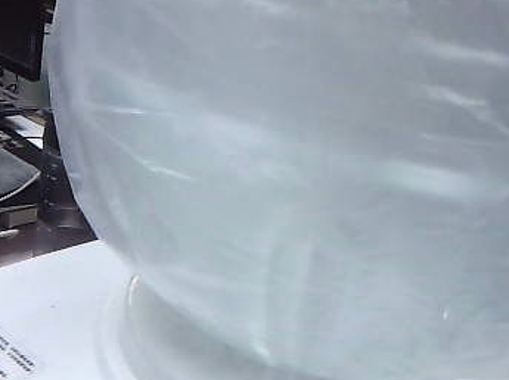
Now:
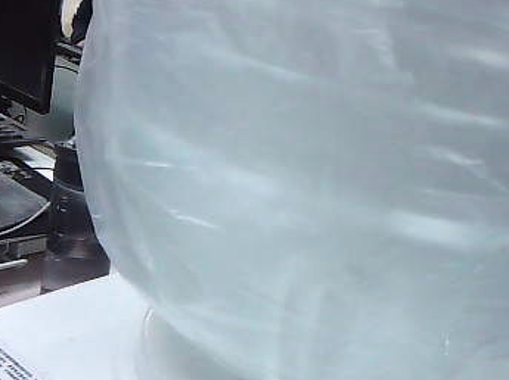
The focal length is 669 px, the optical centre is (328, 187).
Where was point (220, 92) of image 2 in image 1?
[195, 28]
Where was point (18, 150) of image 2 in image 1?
[9, 120]
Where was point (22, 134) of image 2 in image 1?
[14, 103]
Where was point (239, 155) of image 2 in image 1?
[218, 99]
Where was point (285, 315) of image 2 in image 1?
[271, 276]
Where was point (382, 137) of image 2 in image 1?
[374, 76]
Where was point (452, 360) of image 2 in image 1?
[451, 323]
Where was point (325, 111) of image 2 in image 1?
[310, 47]
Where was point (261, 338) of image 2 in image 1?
[246, 300]
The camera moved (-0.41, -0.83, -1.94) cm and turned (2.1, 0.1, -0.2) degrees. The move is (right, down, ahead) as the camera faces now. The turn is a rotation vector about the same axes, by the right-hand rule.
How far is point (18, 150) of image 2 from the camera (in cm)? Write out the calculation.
Same point in image 1: (9, 120)
Lens distortion: small
With the camera's turn undone = (9, 120) rotated by (-2.1, -0.1, 0.2) degrees = (9, 144)
Parallax in x = 9 - 18 = -9 px, too small to triangulate
Depth ≈ 98.0 cm
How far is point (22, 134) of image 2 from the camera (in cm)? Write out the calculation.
Same point in image 1: (14, 103)
Lens distortion: small
With the camera's turn undone = (14, 103) rotated by (-2.1, -0.1, 0.2) degrees = (14, 127)
Parallax in x = 14 - 22 = -8 px, too small to triangulate
Depth ≈ 100.3 cm
